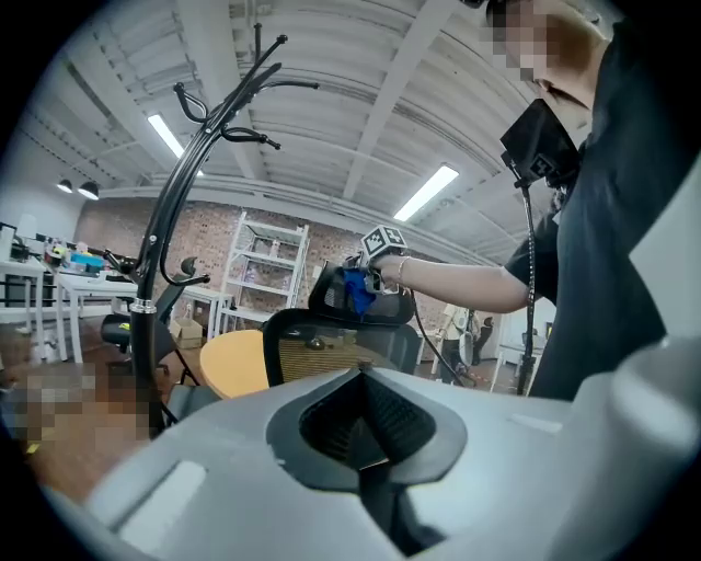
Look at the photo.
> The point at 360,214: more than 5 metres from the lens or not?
no
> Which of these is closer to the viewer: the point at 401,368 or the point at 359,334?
the point at 359,334
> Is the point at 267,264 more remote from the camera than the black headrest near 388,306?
yes
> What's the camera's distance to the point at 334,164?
around 2.24 metres
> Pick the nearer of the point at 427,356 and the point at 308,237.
the point at 308,237
